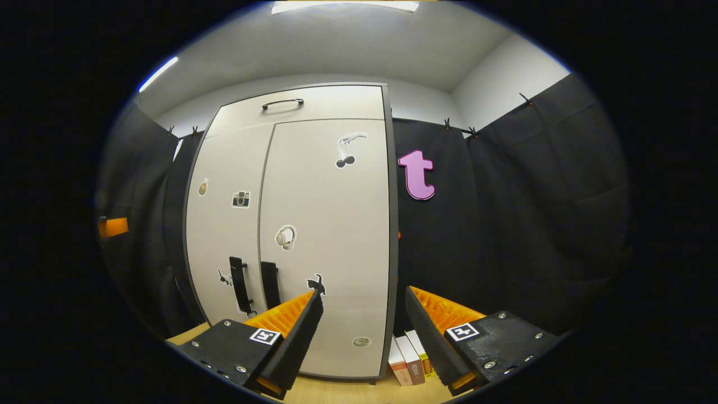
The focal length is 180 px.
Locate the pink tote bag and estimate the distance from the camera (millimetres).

no pink tote bag in view

At which pixel can you see a cabinet, and how far away, in millimetres?

column 314, row 224, 308 mm

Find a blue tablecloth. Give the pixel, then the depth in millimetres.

not in view

